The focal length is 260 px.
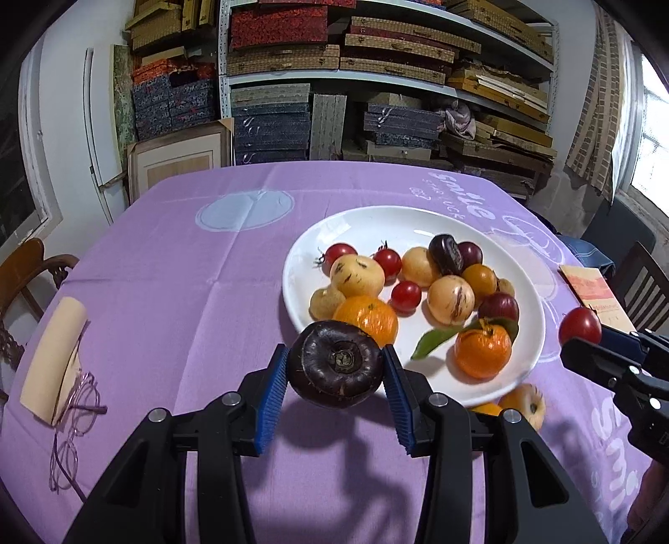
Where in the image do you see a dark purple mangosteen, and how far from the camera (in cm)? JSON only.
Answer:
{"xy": [335, 363], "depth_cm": 10.7}

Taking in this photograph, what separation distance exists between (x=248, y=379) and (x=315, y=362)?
2.9cm

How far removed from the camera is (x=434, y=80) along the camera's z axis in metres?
0.899

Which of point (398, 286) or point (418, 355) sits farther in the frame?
point (398, 286)

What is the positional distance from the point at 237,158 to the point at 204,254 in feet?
3.671

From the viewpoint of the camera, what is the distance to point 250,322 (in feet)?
0.724

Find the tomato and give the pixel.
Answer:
(579,327)

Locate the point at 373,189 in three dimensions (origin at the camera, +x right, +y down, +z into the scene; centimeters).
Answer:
(7.0, -18.1, 45.8)

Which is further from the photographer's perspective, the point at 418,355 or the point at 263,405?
the point at 418,355

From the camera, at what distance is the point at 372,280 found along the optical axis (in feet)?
0.679

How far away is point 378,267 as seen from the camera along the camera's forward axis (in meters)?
0.219

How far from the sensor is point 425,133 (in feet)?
3.697

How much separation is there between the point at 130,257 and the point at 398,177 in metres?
0.541

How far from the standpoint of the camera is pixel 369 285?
20.4 cm

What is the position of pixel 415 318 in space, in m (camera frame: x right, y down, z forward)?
(0.070, 0.029, 0.220)

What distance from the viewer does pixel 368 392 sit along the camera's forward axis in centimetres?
10.5

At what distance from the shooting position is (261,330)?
0.214 meters

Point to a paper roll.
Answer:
[54,360]

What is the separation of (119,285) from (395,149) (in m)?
1.291

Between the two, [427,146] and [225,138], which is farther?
[427,146]
